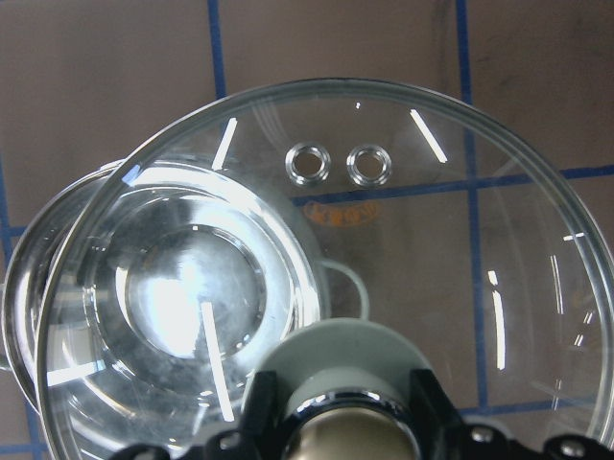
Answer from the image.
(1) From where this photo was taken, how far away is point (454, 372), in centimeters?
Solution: ~45.8 centimeters
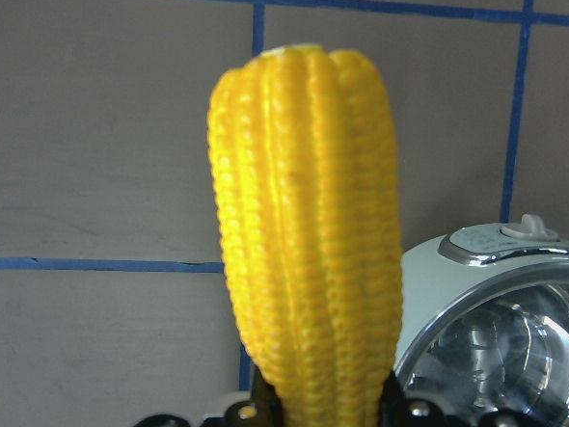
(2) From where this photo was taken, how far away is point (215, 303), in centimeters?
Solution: ~41.3 centimeters
